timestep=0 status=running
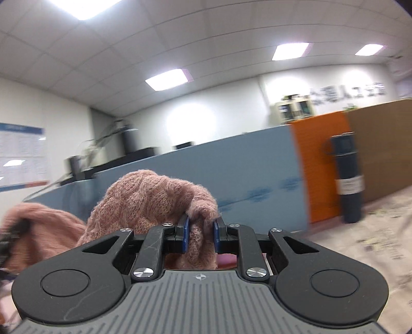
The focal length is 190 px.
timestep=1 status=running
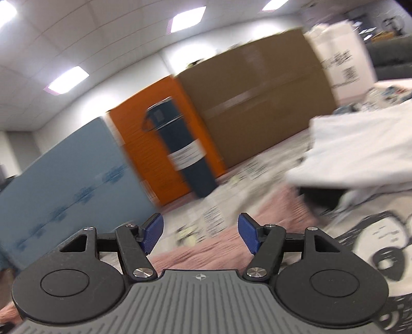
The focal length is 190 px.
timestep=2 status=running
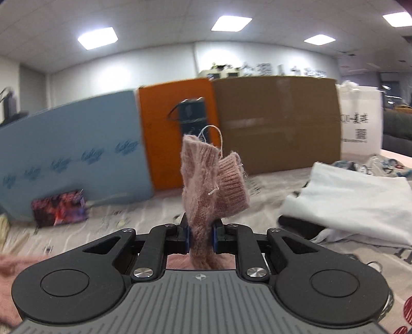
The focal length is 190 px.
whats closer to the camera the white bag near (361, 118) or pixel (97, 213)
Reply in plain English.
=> Comparing the white bag near (361, 118) and pixel (97, 213), the smaller distance from the camera belongs to pixel (97, 213).
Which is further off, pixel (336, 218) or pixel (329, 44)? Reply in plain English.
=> From the camera's viewpoint, the farther of pixel (336, 218) and pixel (329, 44) is pixel (329, 44).
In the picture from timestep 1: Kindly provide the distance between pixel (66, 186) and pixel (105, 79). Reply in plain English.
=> Between pixel (66, 186) and pixel (105, 79), the distance is 4040 millimeters.
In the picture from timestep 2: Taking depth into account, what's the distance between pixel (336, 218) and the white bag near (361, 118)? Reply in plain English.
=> Pixel (336, 218) and the white bag near (361, 118) sit about 570 millimeters from each other.
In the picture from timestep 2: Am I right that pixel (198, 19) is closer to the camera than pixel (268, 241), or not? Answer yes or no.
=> no
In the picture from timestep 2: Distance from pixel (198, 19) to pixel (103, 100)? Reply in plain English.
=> From pixel (103, 100) to pixel (198, 19) it is 3195 millimeters.
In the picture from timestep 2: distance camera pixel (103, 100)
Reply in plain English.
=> The z-distance from the camera to pixel (103, 100) is 387 millimeters.
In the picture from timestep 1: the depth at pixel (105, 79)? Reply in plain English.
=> In camera coordinates, pixel (105, 79) has a depth of 3412 millimeters.
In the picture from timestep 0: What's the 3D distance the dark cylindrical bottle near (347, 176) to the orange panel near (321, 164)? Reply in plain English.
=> The dark cylindrical bottle near (347, 176) and the orange panel near (321, 164) are 95 millimeters apart.
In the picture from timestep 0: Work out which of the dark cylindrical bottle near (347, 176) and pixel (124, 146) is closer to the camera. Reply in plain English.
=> Between the dark cylindrical bottle near (347, 176) and pixel (124, 146), the one closer to the camera is the dark cylindrical bottle near (347, 176).
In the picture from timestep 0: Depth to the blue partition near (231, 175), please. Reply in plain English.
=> The blue partition near (231, 175) is at a depth of 412 millimeters.
